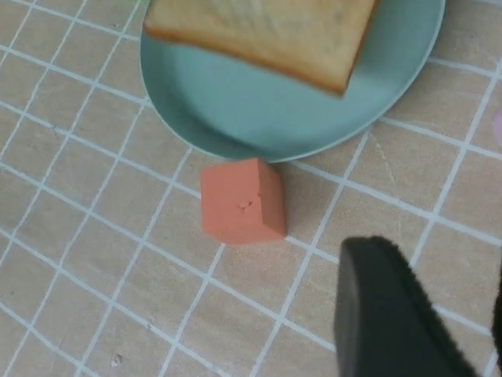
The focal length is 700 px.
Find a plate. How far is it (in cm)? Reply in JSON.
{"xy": [237, 109], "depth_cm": 42.1}
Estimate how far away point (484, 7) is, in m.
0.373
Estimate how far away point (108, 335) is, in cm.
40.9
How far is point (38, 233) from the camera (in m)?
0.463
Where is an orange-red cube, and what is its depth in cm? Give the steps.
Position in the image: (240, 184)
Opposite edges: (237, 161), (246, 242)
Size in the image = √((246 - 237)² + (242 - 161)²) = 81 px
Physical size ≈ 4.4 cm
Distance from the camera = focal length · physical size / size in the image = 700 · 4.4 / 81 = 38.0 cm
